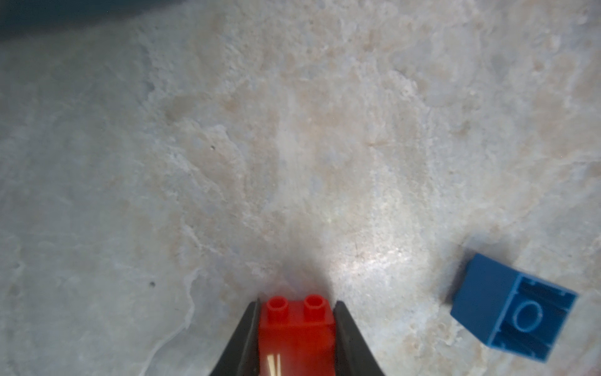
Q: Estimate depth: the small red lego at x=296, y=328. Reply in plain English.
A: The camera is 3.2 in from the small red lego at x=296, y=328.
Q: What distance separates the spot at x=254, y=278 from the camera? Reply in plain English.
A: I'd say 3.8 in.
Q: What's the range from the camera to the spot at x=171, y=348? Reply in plain English.
A: Roughly 3.8 in.
Q: how much farther is the spot at x=341, y=66 compared to the spot at x=246, y=355
Reply in plain English.
A: The spot at x=341, y=66 sits 0.8 in further back.
Q: Camera distance of the spot at x=147, y=255? Reply in plain English.
A: 3.5 in or so.
Q: depth from camera for the spot at x=386, y=80
Reply in plain English.
A: The depth is 3.6 in.
Q: Estimate depth: the spot at x=348, y=229. Reply in plain English.
A: Looks like 3.8 in.
